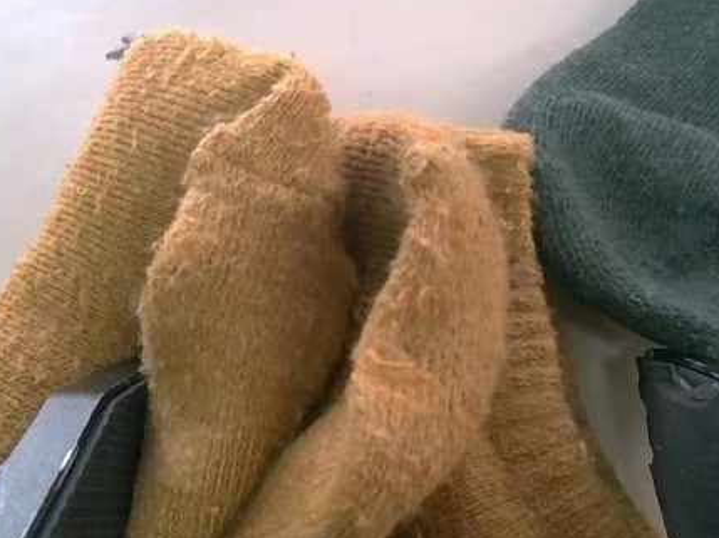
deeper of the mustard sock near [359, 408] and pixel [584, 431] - pixel [584, 431]
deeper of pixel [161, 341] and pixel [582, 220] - pixel [582, 220]
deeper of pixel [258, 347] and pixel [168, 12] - pixel [168, 12]
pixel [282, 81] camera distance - 9 cm
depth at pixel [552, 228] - 10 cm
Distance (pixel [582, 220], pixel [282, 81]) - 5 cm
